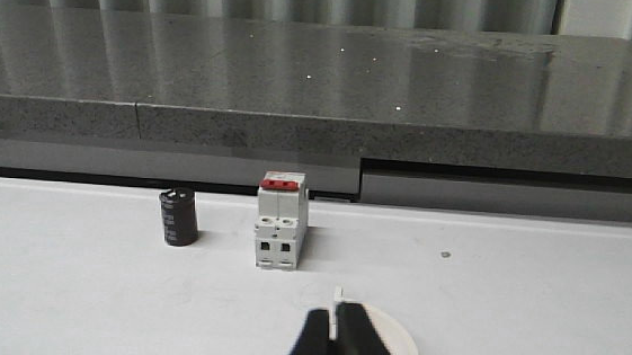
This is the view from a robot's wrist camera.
Question: How wide must the gripper open to fit around the cylinder at (178, 218)? Give it in centimeters. Roughly is fine.
Answer: 3 cm

Question: How long do you think the cylinder at (178, 218) is? Give it in centimeters. Roughly is fine.
Answer: 5 cm

